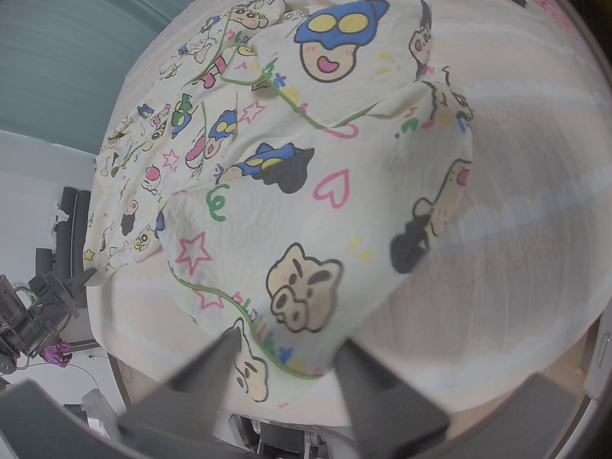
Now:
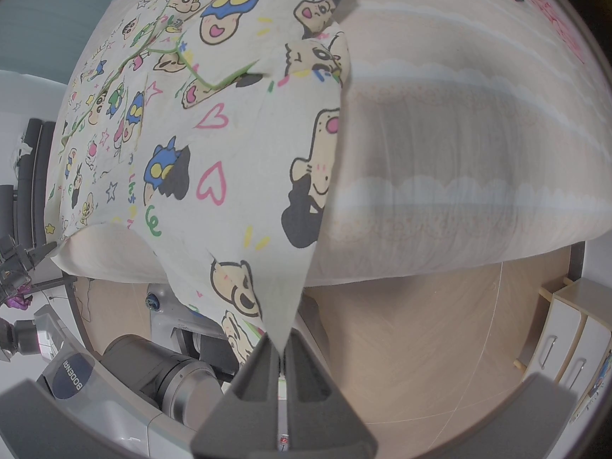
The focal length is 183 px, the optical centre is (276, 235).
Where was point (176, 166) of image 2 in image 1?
moved
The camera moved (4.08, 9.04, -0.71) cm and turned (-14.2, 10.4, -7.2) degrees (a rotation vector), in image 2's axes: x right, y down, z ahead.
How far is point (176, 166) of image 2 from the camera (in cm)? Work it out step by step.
Same point in image 1: it moved, so can't triangulate
Depth by eye ≈ 10.4 cm
